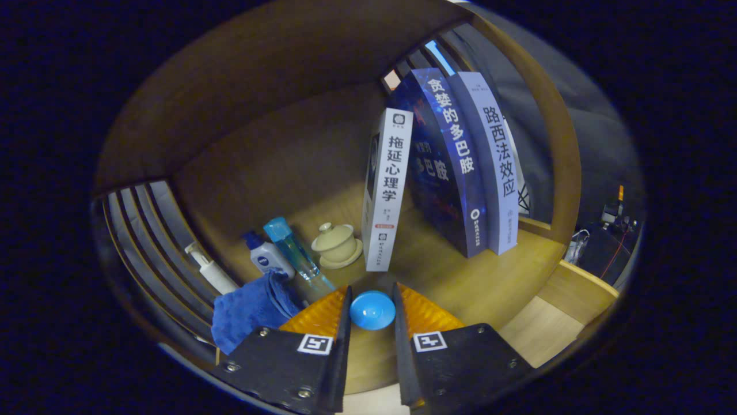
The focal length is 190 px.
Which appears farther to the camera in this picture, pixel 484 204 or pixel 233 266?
pixel 233 266

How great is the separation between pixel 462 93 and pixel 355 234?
34.9 cm

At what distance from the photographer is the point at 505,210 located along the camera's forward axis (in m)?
0.173

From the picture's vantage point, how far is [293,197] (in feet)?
1.119

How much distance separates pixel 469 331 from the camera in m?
0.060

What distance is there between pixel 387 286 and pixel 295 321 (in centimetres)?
17.7

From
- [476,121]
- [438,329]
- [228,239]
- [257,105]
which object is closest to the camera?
[438,329]

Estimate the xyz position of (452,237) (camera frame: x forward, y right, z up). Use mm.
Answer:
(259, 117, -37)

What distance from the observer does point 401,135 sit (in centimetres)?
19.4

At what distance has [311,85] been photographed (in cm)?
24.4

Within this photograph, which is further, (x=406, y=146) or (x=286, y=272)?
(x=286, y=272)

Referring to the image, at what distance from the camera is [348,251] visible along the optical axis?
0.982 feet

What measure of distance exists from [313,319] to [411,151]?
0.259m

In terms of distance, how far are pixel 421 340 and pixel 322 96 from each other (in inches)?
16.96

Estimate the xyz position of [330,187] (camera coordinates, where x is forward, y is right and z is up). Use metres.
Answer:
(0.362, -0.085, 0.063)

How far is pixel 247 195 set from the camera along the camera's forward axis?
1.004 feet

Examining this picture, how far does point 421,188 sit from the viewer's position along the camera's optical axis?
0.303 meters
